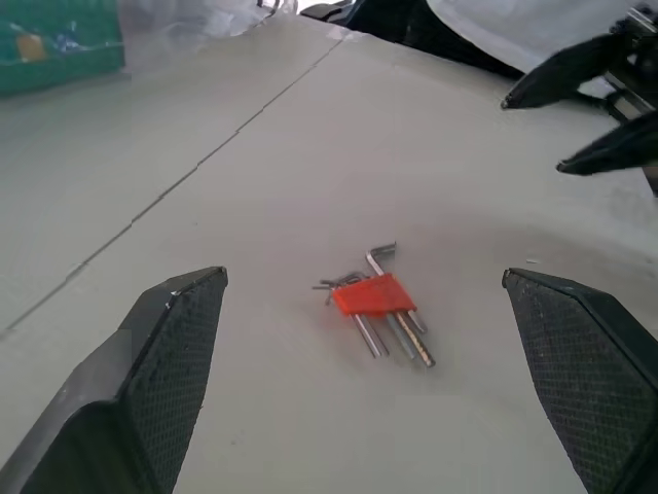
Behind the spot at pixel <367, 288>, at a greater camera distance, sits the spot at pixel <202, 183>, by 6 centimeters.
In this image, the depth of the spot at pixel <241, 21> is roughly 50 centimeters.
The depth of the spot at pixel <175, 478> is 7 centimeters.
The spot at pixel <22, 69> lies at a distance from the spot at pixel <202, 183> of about 19 centimeters.
